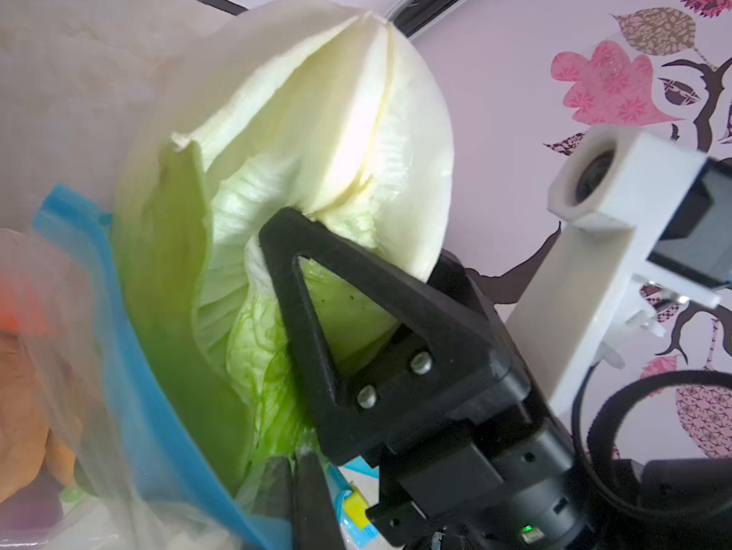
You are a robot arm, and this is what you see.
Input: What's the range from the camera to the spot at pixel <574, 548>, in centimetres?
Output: Approximately 17.0 cm
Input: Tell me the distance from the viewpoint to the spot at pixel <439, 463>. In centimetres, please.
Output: Approximately 13.4 cm
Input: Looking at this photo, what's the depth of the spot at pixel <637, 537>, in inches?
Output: Approximately 6.7 in
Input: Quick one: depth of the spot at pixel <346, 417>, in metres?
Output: Approximately 0.139 m
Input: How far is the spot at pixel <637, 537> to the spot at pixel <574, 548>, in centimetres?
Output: Approximately 2.1 cm
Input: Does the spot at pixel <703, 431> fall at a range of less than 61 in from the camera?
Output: Yes
